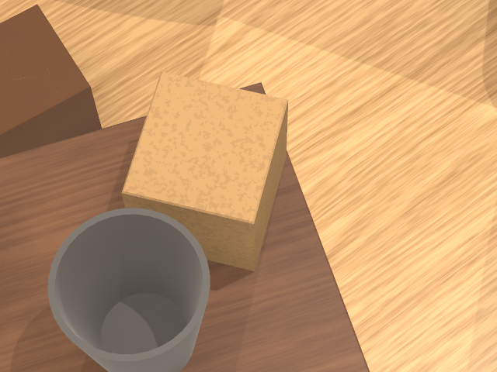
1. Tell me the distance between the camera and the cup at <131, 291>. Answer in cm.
roughly 60.1 cm
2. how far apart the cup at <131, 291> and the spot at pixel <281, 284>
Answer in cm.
roughly 7.3 cm
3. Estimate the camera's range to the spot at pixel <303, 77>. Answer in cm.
roughly 73.2 cm
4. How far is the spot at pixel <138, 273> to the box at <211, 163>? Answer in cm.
roughly 6.5 cm
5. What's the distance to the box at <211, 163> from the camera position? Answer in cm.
roughly 56.7 cm
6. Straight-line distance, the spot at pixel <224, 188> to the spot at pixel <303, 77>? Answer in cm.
roughly 18.7 cm
